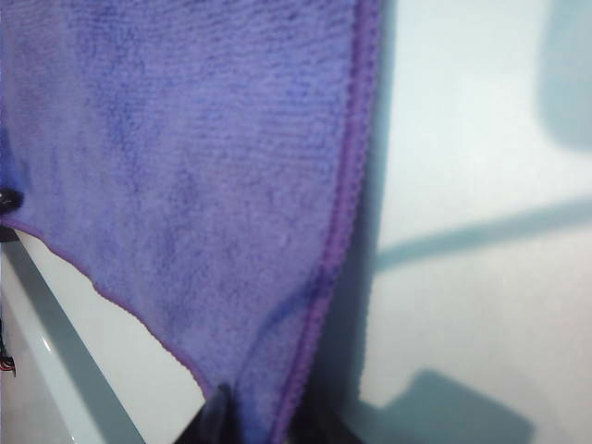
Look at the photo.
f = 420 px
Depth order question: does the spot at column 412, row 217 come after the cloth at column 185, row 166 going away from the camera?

No.

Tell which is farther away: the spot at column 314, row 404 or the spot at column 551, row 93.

spot at column 314, row 404

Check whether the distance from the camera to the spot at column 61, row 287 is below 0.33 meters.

Yes.

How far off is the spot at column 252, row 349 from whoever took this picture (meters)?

0.109

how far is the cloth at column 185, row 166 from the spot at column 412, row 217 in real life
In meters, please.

0.068

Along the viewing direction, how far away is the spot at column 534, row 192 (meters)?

0.064

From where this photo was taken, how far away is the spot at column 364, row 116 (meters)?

0.081

